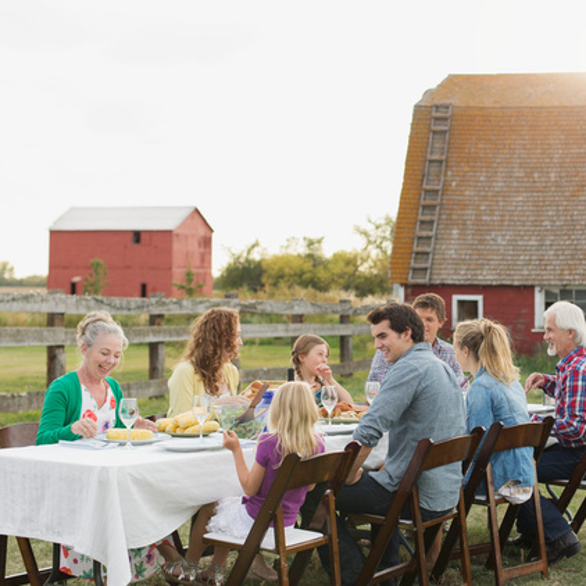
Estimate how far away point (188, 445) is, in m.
5.070
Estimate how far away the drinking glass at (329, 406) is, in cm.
601.6
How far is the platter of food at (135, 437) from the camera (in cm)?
525.0
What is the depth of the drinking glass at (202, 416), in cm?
550.0
